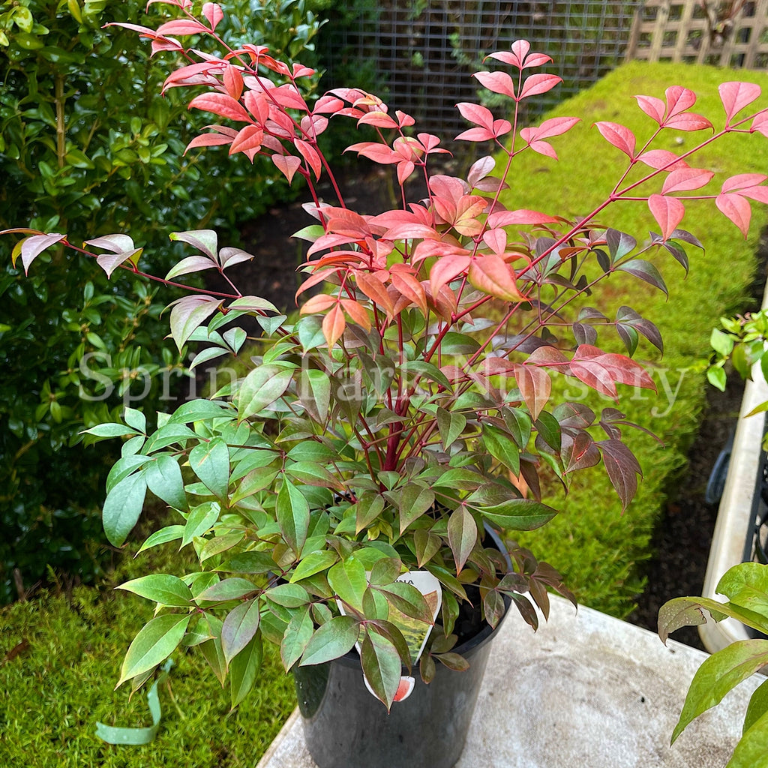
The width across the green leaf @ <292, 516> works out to 1.0 inches.
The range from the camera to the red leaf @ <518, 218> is 31.6 inches.
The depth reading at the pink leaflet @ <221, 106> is 32.4 inches.
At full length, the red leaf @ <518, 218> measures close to 2.1 inches.
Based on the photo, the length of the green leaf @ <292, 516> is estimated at 2.4 inches.
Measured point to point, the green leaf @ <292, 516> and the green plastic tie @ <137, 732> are 22.4 inches apart.
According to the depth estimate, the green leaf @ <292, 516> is 32.8 inches from the camera.
